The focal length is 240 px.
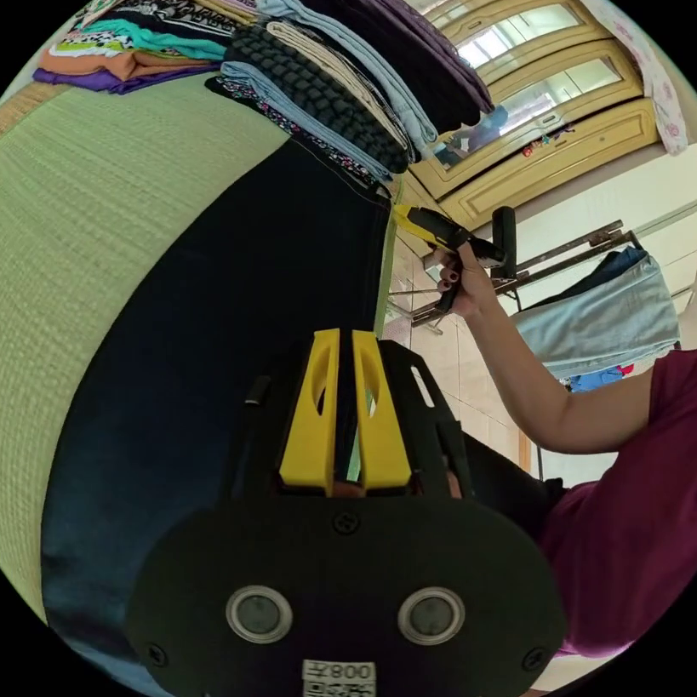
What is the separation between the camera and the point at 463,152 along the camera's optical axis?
1253 mm

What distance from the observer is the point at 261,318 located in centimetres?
28.8

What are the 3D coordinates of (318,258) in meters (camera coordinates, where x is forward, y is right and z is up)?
(0.369, -0.048, 0.146)

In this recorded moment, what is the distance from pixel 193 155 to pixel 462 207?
6.581 ft

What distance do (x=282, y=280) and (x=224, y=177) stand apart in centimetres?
21.6

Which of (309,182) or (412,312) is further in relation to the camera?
(412,312)

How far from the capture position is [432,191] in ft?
5.17

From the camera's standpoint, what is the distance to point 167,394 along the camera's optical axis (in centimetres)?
20.0

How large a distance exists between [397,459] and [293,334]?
0.26m

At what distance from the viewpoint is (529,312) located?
103.5 cm

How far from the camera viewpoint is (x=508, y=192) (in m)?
1.39

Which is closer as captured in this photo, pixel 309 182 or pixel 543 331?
pixel 309 182

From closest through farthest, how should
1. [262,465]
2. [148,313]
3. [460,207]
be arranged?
[262,465] < [148,313] < [460,207]

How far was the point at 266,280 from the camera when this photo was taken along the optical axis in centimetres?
30.5

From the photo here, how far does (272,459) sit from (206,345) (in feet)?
0.73

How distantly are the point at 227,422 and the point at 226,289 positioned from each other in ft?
0.52

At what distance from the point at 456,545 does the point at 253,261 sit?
342 mm

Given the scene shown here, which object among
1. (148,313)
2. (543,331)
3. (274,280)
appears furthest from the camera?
(543,331)

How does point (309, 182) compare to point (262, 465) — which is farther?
point (309, 182)

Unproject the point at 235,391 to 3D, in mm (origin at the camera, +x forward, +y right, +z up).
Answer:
(247, -126, -49)

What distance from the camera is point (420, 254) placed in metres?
2.23

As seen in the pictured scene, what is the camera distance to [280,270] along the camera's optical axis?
322 mm

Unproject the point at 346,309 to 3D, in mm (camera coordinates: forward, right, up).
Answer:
(377, -2, 62)
